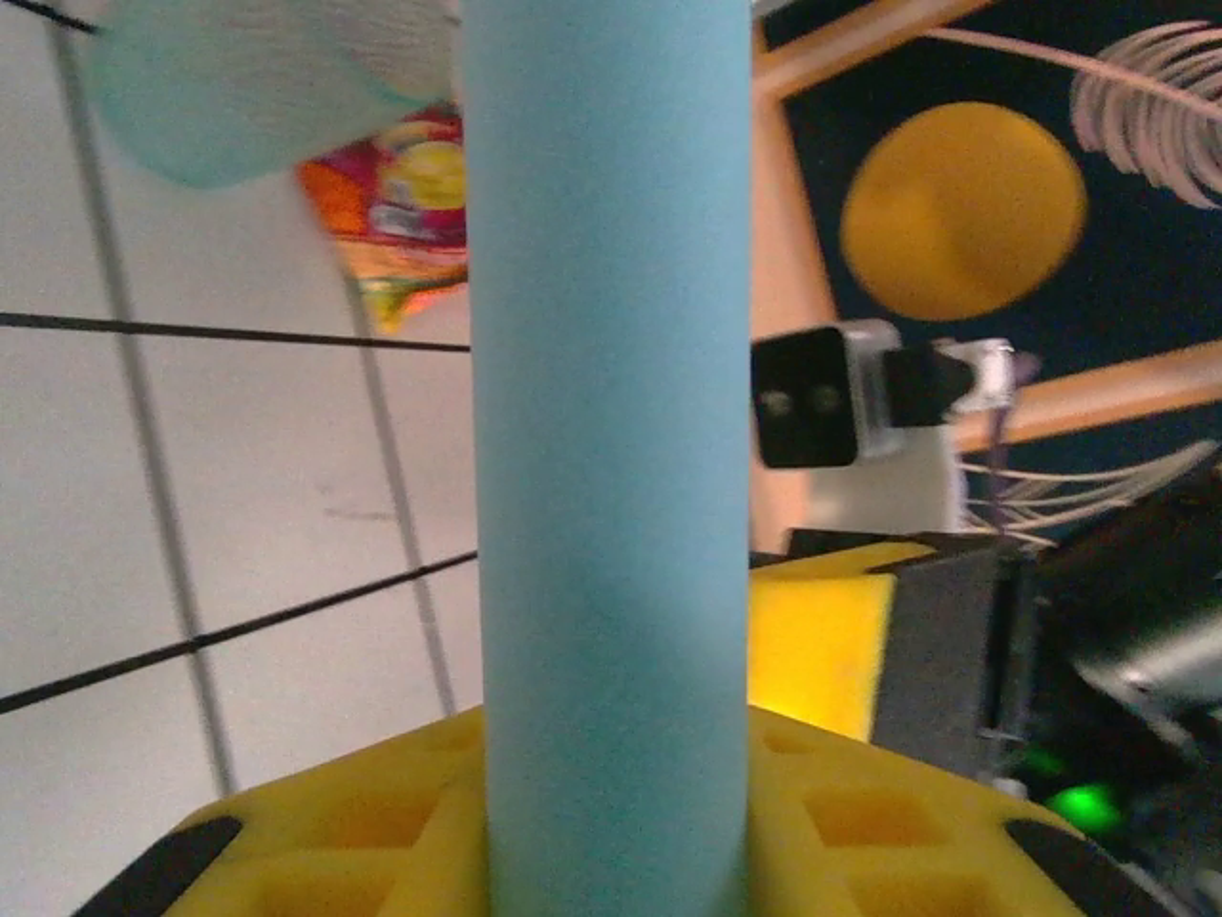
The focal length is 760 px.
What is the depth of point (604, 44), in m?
0.050
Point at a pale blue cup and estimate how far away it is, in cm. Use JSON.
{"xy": [218, 90], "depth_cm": 21.8}
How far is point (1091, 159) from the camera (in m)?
0.584
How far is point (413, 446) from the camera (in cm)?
33.2
